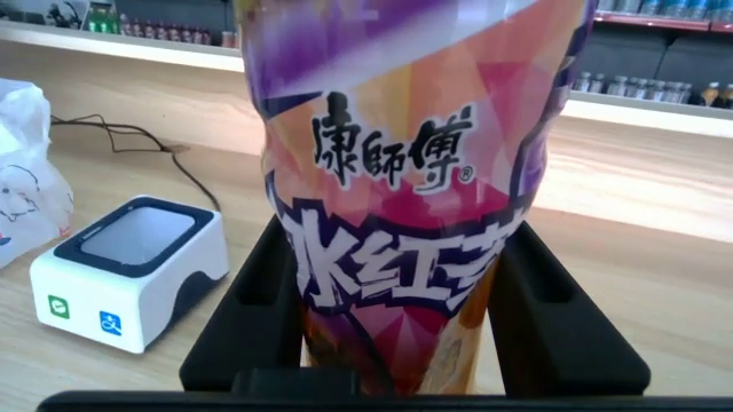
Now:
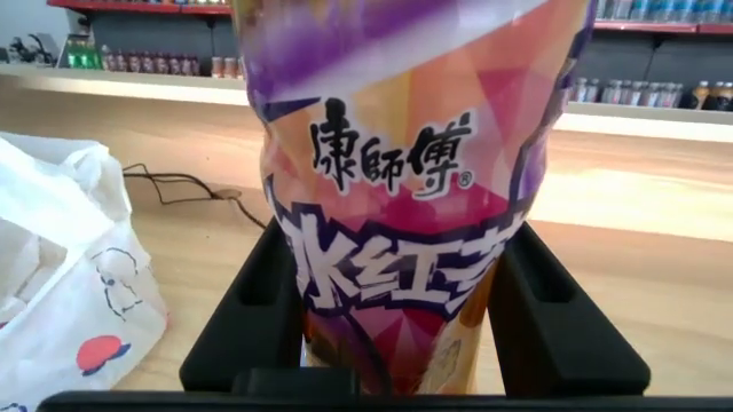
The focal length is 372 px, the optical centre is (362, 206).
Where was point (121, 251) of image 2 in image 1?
[23, 168]
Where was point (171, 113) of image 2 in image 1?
[131, 72]
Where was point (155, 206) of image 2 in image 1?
[106, 153]
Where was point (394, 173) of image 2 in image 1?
moved
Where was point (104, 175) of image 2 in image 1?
[36, 113]
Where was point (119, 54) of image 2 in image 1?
[136, 23]
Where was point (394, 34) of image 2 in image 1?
moved
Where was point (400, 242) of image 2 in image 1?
moved
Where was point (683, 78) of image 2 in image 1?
[693, 78]
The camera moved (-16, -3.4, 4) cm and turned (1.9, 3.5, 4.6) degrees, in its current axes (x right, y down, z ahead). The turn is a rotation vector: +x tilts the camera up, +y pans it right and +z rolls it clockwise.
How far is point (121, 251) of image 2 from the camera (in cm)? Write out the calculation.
In image 1: (23, 168)
Lens distortion: small
Corrected for the turn = (23, 168) rotated by (-1.9, -3.5, -4.6) degrees = (-22, 208)
Parallax in x = -22 − 121 = -143 px
Pixels from centre = -22 − 362 = -384 px
Depth = (focal length × move right − pixels from centre × move ahead) / parallax = (372 × (-16) − (-384) × 4) / (-143) = (-5952 − (-1536)) / (-143) = -4416 / (-143) = 30.9 cm
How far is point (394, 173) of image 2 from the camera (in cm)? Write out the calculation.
In image 1: it moved, so can't triangulate
Estimated depth ≈ 6.1 cm
